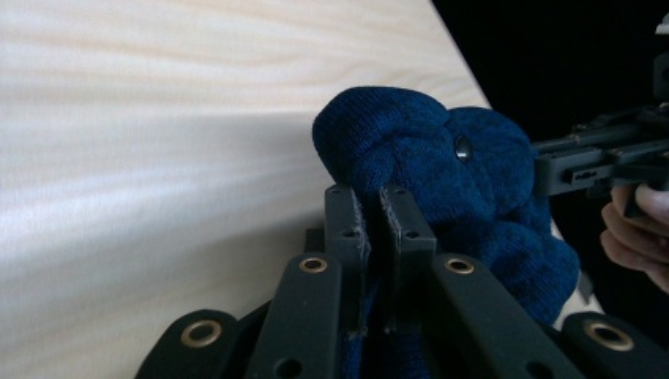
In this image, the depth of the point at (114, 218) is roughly 11.7 centimeters.
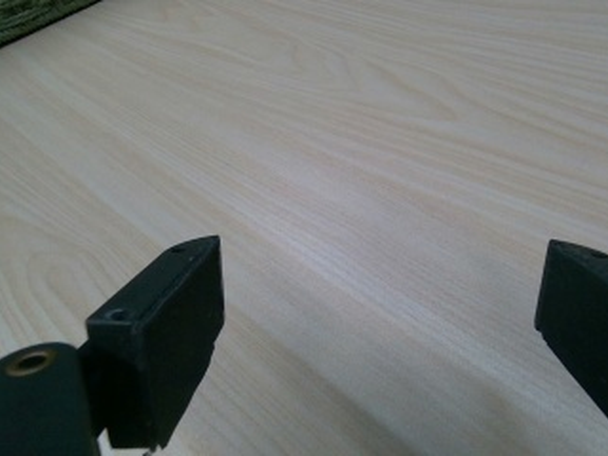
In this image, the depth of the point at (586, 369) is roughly 7.5 centimeters.
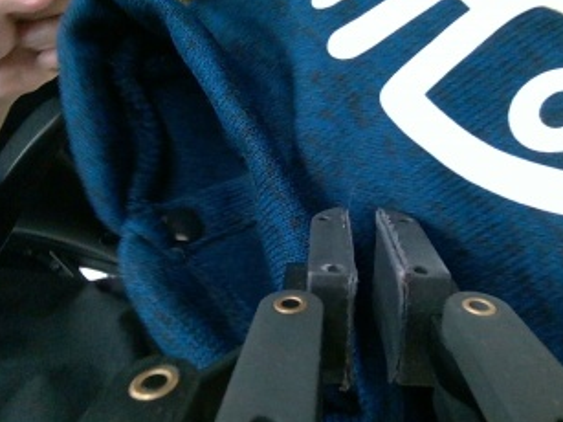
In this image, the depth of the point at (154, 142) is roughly 19.0 centimeters.
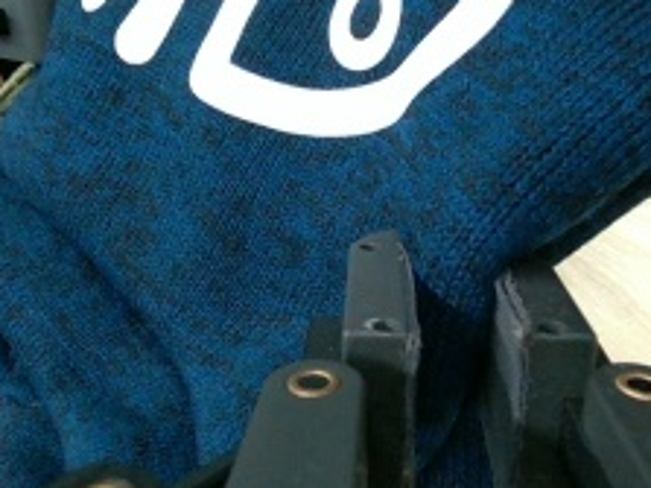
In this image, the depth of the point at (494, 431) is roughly 8.7 centimeters.
